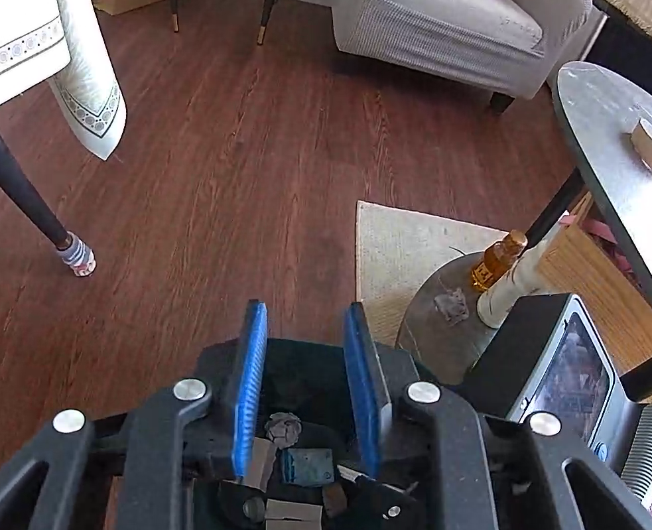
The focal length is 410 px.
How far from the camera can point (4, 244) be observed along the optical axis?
612 mm

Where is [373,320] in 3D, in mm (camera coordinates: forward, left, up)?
(724, -84, -101)

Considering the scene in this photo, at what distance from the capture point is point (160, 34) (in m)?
1.096

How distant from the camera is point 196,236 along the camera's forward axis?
737 millimetres

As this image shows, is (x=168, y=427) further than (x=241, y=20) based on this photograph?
No

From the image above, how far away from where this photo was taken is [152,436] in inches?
2.56

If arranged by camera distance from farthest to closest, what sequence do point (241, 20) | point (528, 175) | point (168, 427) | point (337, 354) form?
point (241, 20) > point (528, 175) > point (337, 354) > point (168, 427)

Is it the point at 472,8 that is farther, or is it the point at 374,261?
the point at 472,8

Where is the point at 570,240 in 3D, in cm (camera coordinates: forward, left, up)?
(34.8, -23.9, 1.6)

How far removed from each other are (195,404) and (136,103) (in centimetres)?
102.7

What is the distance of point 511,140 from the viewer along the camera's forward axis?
1180 millimetres

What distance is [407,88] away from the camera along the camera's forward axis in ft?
3.918

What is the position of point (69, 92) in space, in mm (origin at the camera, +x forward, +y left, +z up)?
(343, 275, 176)

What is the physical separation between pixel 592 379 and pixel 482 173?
3.274ft

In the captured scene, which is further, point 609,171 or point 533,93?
point 533,93

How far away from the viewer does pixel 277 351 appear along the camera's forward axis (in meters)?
0.379

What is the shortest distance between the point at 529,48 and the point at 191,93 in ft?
3.205

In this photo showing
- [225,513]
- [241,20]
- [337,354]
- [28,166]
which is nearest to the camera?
[337,354]

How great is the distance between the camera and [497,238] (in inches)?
35.86

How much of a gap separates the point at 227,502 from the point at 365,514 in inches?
7.54

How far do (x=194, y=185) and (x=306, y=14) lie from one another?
1005 millimetres

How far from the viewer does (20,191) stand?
0.419 metres

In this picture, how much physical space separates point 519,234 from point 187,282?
55.0 centimetres
